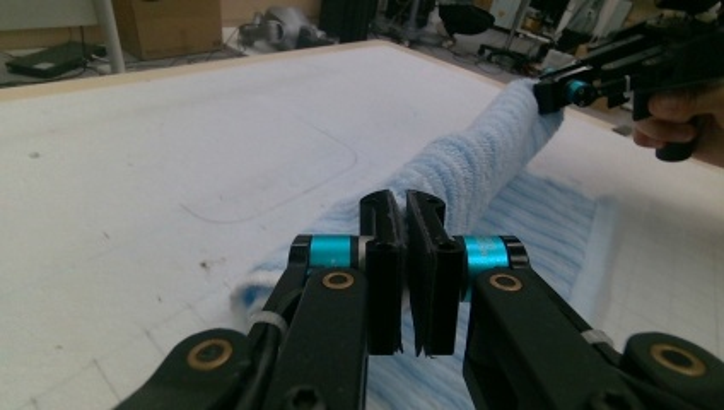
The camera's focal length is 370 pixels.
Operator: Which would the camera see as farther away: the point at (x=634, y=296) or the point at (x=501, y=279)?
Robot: The more distant is the point at (x=634, y=296).
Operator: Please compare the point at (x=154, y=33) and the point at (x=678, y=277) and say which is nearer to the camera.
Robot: It's the point at (x=678, y=277).
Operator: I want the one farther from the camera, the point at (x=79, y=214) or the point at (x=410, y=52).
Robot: It's the point at (x=410, y=52).
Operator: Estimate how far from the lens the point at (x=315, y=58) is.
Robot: Approximately 20 in.
